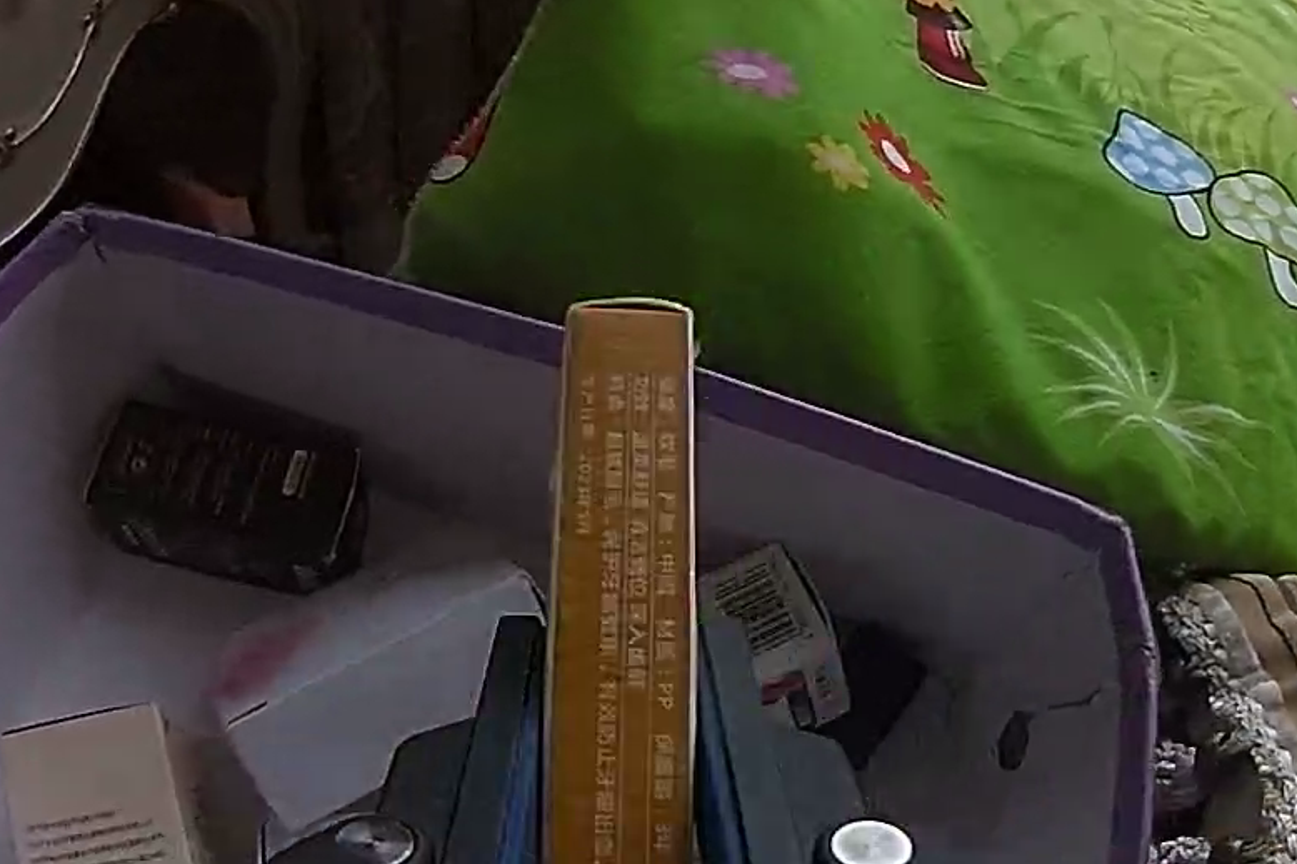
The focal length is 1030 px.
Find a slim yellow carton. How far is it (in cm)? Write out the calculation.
Position in the image: (624, 661)
Edges: (547, 658), (696, 664)
Apparent size = √((696 - 547)² + (664 - 658)²) = 149 px
Physical size ≈ 1.5 cm
Depth = focal length × physical size / apparent size = 1030 × 1.5 / 149 = 10.4 cm
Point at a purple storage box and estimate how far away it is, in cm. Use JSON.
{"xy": [1111, 561], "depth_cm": 22.7}
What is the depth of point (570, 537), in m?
0.108
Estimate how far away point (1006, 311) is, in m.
0.267
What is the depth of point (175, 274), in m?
0.266
